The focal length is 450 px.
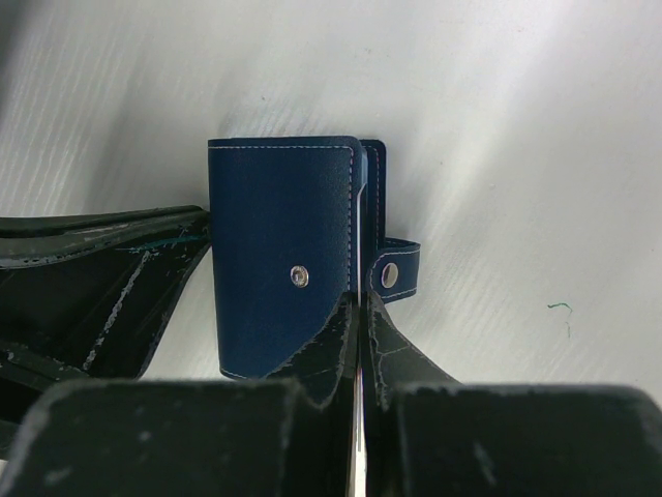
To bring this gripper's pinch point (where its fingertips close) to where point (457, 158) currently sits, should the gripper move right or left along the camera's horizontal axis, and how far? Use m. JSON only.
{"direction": "right", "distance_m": 0.045}

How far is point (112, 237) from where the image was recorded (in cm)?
16.1

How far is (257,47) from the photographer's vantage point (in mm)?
196

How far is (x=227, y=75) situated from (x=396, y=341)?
0.501 ft

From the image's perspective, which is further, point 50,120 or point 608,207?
point 50,120

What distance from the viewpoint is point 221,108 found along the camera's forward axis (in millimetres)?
203

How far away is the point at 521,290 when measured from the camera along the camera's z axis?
0.638 ft

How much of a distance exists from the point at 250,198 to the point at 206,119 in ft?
0.200

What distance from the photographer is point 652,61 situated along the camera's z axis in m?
0.172

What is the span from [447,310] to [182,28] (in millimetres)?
171

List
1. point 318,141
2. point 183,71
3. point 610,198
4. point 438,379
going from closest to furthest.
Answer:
point 438,379, point 318,141, point 610,198, point 183,71

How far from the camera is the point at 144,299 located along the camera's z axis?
0.585 ft

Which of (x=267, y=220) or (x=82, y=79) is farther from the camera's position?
(x=82, y=79)

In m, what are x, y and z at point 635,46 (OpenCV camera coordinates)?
(0.124, -0.082, 0.172)

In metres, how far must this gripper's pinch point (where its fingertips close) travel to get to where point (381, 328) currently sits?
0.043

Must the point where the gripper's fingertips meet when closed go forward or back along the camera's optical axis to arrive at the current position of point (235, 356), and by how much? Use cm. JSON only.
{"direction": "forward", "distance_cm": 3.3}

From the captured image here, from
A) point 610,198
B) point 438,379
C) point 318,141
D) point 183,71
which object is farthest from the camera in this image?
point 183,71

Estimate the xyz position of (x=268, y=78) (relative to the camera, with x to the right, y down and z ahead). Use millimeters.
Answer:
(-27, -74, 198)

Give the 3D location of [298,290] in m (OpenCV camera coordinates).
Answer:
(-0.011, 0.015, 0.160)

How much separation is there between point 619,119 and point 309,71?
132mm

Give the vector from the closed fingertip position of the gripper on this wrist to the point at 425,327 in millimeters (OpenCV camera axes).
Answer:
(34, 19, 55)

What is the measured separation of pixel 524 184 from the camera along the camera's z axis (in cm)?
18.7

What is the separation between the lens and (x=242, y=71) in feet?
0.652

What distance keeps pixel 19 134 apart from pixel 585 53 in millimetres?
256

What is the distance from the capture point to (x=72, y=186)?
0.722 feet

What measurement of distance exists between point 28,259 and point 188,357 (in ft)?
0.343

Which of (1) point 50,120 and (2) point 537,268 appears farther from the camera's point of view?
(1) point 50,120
